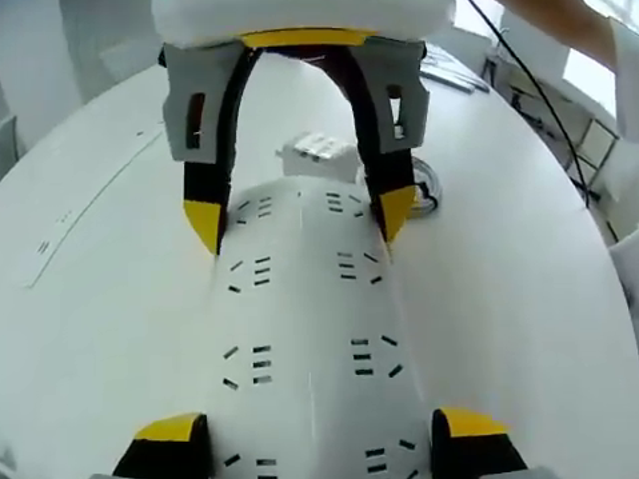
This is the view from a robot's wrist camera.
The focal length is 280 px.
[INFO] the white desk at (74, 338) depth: 12.9cm.
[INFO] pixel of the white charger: (320, 151)
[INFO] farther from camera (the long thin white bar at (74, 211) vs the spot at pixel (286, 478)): The long thin white bar at (74, 211).
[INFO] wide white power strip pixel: (307, 351)
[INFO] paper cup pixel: Not visible.
